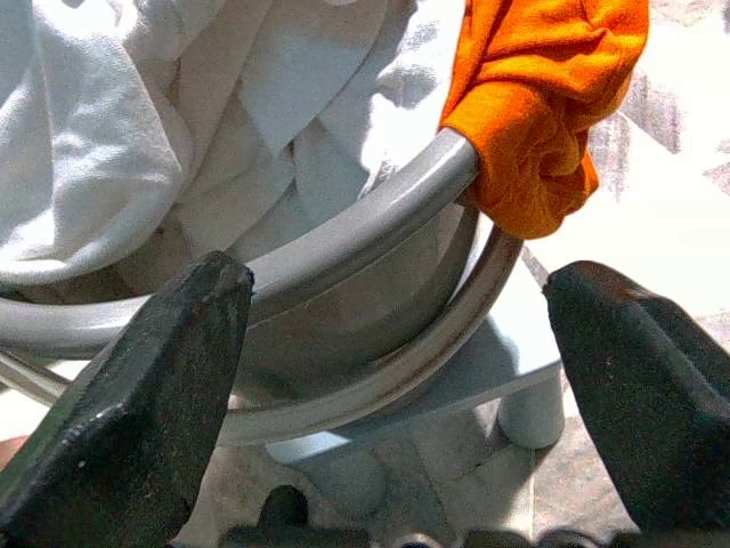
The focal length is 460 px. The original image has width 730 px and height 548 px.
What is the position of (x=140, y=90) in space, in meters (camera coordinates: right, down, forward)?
(-0.062, -0.047, 0.125)

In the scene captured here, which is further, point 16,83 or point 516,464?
point 516,464

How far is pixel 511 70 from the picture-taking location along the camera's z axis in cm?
13.4

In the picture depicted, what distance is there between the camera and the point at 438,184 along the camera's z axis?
0.127 meters

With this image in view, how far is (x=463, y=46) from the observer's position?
139 mm

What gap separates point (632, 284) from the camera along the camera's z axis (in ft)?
0.277

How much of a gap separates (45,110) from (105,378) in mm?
114

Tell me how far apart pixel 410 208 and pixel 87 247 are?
101mm

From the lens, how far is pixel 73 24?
0.127m

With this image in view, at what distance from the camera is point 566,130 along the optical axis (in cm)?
14.7

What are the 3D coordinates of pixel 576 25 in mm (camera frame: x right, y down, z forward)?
(62, -70, 135)

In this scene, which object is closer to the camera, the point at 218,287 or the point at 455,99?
the point at 218,287

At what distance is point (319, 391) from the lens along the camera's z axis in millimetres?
205

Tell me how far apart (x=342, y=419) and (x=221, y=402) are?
0.129 m

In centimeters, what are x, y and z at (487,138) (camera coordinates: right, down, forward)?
(3.5, -3.5, 13.0)

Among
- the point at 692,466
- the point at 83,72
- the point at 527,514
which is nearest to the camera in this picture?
the point at 692,466

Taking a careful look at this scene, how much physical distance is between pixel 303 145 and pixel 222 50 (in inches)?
1.64

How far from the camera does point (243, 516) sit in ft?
2.057

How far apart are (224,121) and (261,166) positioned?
22 mm

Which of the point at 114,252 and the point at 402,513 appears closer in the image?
the point at 114,252

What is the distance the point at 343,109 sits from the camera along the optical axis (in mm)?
160

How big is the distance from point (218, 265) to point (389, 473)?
1.977ft

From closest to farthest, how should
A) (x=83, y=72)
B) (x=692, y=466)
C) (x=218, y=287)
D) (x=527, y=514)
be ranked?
1. (x=692, y=466)
2. (x=218, y=287)
3. (x=83, y=72)
4. (x=527, y=514)
